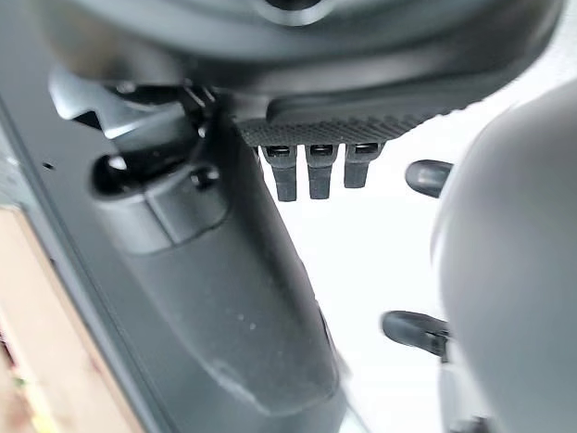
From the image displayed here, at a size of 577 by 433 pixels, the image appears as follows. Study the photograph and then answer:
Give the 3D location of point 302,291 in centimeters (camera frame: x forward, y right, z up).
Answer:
(7.7, 0.4, -2.1)

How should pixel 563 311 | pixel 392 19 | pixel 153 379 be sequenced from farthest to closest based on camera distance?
1. pixel 153 379
2. pixel 563 311
3. pixel 392 19

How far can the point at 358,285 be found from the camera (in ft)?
1.978

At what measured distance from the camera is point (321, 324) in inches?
3.57

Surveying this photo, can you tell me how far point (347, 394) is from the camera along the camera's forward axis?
0.626 m

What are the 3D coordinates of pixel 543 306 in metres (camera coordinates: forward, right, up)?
(0.140, 0.129, -0.046)

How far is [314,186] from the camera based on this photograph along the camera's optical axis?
6.63 inches

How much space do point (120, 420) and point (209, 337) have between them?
0.365 m

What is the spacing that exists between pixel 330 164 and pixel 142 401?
0.354 metres

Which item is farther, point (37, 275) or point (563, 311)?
point (37, 275)

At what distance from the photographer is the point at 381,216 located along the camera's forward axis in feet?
1.886

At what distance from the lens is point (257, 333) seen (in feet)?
0.235

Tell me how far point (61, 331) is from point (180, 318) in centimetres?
41.4

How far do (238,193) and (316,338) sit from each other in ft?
0.185

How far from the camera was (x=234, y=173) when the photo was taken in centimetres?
5.7

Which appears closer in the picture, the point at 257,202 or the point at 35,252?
the point at 257,202

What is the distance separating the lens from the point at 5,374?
29.0 centimetres

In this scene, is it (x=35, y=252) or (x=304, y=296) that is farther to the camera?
(x=35, y=252)

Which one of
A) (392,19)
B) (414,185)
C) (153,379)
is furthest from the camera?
(414,185)

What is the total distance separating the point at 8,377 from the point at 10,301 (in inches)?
3.65

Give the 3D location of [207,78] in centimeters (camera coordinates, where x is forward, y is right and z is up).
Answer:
(5.0, -1.4, 2.4)

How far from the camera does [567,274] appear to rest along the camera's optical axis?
135 mm

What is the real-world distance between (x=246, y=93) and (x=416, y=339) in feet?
2.055
